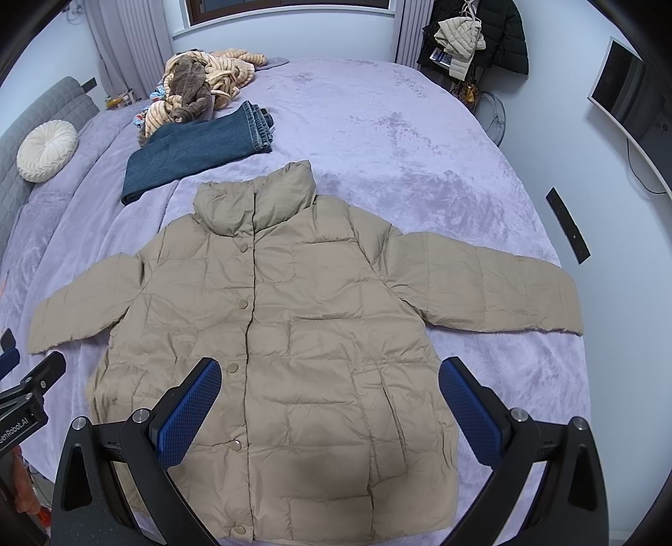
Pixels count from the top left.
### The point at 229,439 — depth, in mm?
~257 mm

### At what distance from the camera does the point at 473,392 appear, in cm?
~7.8 cm

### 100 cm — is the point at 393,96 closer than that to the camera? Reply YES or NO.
YES

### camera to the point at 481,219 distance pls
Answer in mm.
~438 mm

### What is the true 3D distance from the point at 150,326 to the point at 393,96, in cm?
~96.5 cm

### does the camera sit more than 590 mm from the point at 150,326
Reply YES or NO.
NO

